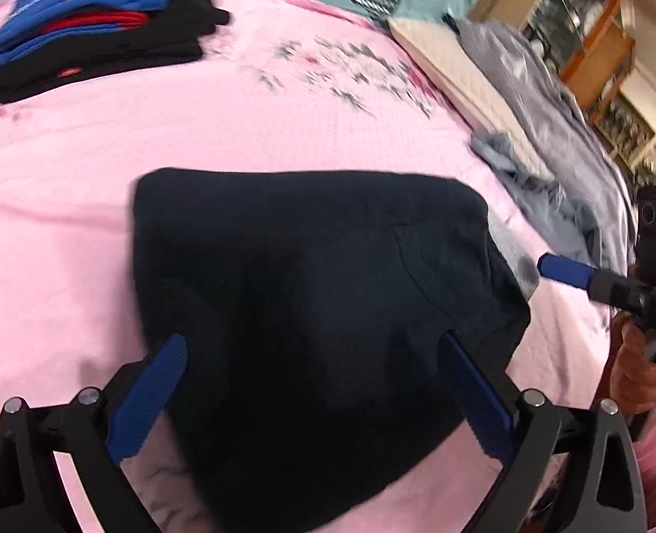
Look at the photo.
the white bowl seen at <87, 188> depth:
not found
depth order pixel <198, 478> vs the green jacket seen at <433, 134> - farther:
not in this picture
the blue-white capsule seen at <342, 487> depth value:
no blue-white capsule in this image
